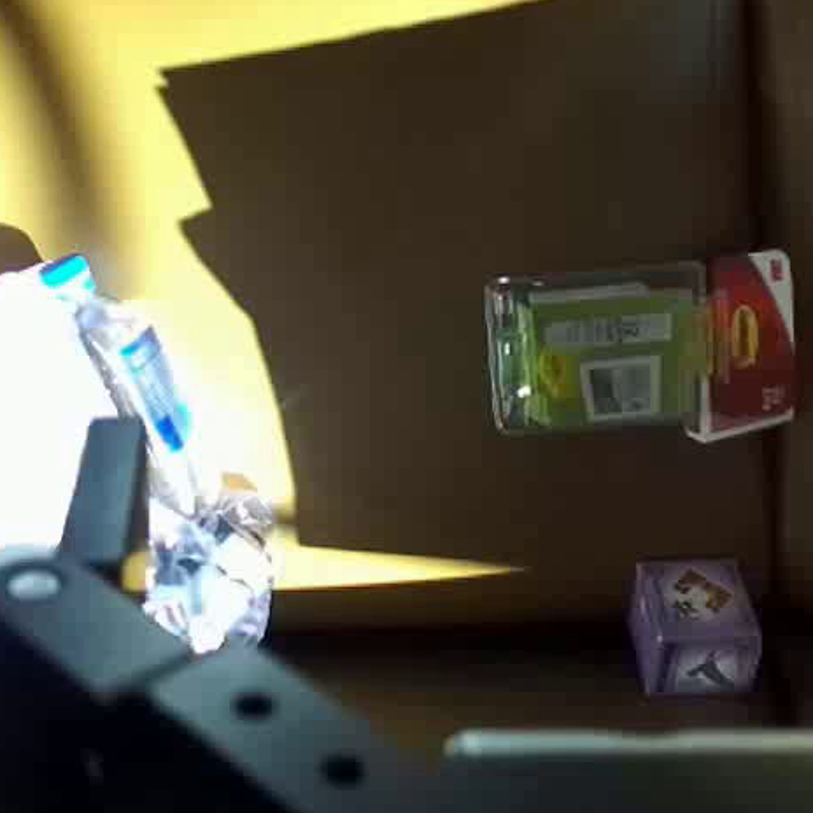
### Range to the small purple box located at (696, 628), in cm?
79.6

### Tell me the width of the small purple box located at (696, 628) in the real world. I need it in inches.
3.1

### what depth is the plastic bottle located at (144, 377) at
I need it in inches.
31.7

